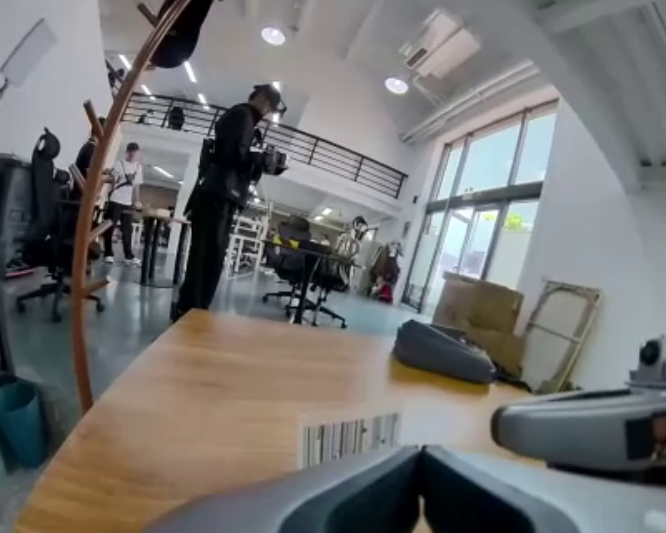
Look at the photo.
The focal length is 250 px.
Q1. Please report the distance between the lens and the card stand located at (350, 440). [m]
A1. 0.17 metres

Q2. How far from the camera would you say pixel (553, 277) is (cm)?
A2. 214 centimetres

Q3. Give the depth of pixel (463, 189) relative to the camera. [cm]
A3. 472 centimetres

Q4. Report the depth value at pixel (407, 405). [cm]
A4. 43 centimetres

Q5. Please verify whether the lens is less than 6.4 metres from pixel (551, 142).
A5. yep

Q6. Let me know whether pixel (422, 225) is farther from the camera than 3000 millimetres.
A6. yep

